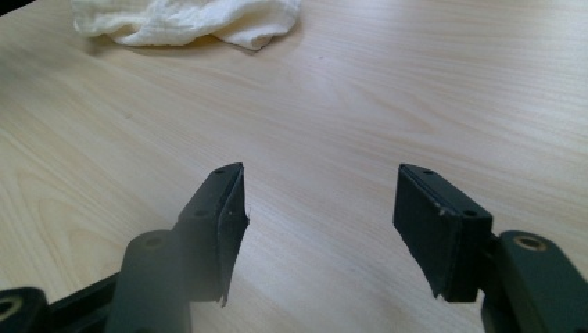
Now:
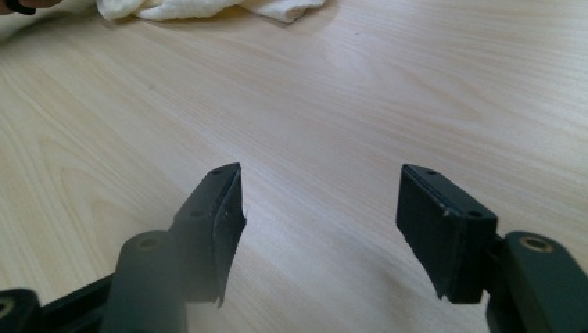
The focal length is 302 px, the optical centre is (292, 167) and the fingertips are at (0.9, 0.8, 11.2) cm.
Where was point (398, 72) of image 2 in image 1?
[358, 92]
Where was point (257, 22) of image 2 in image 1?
[226, 50]
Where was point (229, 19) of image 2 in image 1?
[200, 47]
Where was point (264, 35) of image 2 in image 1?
[233, 62]
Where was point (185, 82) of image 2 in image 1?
[159, 109]
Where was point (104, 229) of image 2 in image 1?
[82, 256]
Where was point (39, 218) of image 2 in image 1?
[15, 249]
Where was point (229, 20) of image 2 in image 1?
[200, 48]
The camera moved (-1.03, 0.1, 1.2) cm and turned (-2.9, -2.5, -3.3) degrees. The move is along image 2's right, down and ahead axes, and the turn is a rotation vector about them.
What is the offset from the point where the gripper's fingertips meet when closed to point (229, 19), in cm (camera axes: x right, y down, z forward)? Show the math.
Same point in image 1: (200, 47)
Lens distortion: small
With the camera's turn undone = (200, 47) rotated by (2.9, 2.5, 3.3) degrees = (220, 26)
Shift in x = 220 - 229 = -9 px, too small to triangulate
Depth by eye: about 27.1 cm
Right of the camera: about -5.8 cm
Down from the camera: about -13.4 cm
From the fingertips = (right, down, depth) - fingertips = (-5.8, -13.4, 27.1) - (0.9, 0.8, 11.2) = (-6.7, -14.2, 15.9) cm
Would closing now pinch that exact spot? no
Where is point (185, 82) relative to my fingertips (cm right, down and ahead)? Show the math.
Same point in image 1: (159, 109)
Lens distortion: small
With the camera's turn undone = (159, 109) rotated by (2.9, 2.5, 3.3) degrees = (177, 87)
Shift in x = 177 - 185 = -8 px, too small to triangulate
Depth by eye: about 22.4 cm
Right of the camera = (x - centre x) * depth / focal length = (185 - 292) * 22.4 / 302 = -7.9 cm
Down from the camera = (y - centre y) * depth / focal length = (82 - 167) * 22.4 / 302 = -6.3 cm
From the fingertips = (right, down, depth) - fingertips = (-7.9, -6.3, 22.4) - (0.9, 0.8, 11.2) = (-8.8, -7.1, 11.2) cm
Would closing now pinch that exact spot? no
